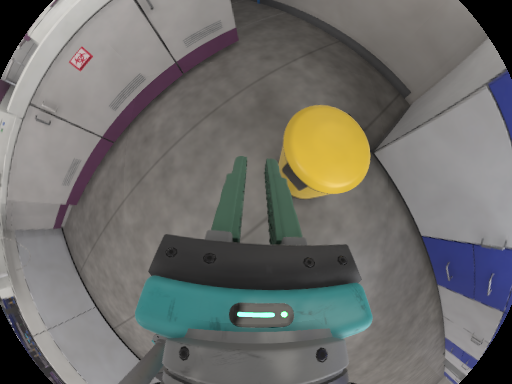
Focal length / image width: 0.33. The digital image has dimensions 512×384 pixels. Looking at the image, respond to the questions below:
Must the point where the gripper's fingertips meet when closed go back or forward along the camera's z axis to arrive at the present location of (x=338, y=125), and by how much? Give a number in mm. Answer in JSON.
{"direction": "forward", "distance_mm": 200}

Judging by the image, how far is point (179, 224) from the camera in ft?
2.530

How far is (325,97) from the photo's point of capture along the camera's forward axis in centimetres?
77.4

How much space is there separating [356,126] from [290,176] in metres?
0.235

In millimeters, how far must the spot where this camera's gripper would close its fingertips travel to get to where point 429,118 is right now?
585

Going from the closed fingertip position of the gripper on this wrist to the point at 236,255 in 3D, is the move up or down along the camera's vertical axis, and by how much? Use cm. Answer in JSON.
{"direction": "down", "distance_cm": 5.0}

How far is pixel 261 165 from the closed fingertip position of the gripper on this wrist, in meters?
0.608

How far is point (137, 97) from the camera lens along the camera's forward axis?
0.719 metres

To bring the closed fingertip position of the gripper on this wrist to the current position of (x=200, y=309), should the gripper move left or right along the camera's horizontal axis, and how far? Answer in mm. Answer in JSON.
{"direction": "left", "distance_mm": 16}

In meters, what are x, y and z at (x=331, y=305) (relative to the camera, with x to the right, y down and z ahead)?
(0.025, 0.037, 0.042)

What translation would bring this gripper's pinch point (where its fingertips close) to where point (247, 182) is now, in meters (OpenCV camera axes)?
(-0.039, -0.016, 0.598)

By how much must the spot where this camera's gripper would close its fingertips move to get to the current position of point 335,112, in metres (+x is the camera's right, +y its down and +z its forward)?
(0.212, -0.185, 0.215)

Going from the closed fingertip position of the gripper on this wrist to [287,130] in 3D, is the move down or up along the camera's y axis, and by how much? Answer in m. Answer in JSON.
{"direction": "up", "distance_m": 0.128}

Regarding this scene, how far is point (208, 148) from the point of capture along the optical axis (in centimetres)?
79.3

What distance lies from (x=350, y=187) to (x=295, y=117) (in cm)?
22.7

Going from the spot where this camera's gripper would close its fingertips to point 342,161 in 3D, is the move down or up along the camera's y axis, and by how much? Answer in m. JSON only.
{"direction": "up", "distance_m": 0.045}

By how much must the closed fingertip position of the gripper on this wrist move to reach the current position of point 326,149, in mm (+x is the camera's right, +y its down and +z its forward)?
(165, -73, 197)

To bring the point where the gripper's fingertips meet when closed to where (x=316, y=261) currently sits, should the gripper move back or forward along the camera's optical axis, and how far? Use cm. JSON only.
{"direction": "back", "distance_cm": 10.8}

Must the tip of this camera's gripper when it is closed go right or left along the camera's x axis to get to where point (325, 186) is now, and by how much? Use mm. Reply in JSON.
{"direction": "right", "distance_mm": 164}
